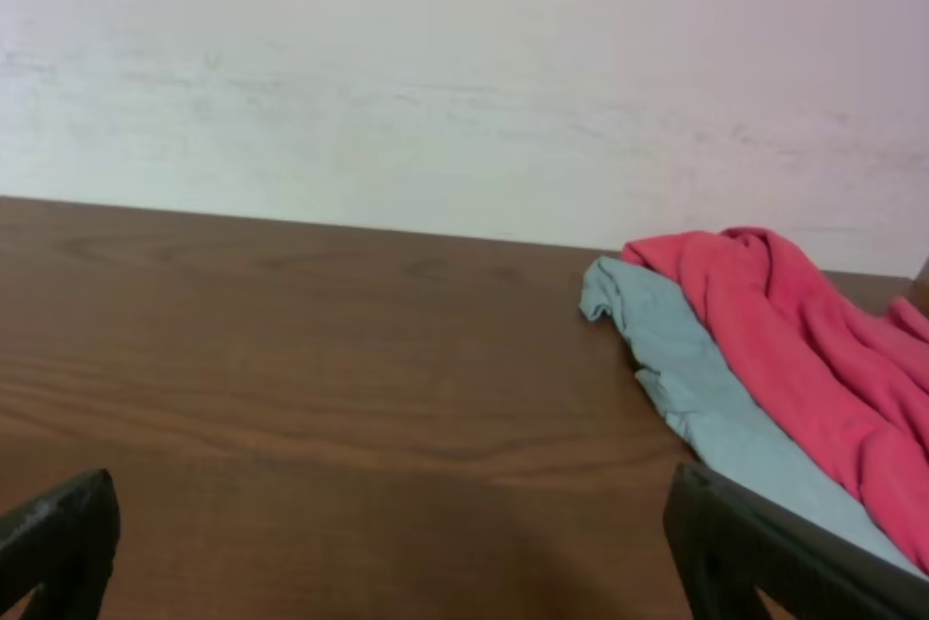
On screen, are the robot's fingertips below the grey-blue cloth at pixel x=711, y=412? yes
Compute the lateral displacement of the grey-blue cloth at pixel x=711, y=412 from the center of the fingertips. 21.1 centimetres right
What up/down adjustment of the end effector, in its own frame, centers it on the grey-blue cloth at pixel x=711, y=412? 14.2 centimetres down
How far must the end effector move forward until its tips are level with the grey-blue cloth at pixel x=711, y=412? approx. 23.2 centimetres
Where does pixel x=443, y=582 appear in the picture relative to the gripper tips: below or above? below
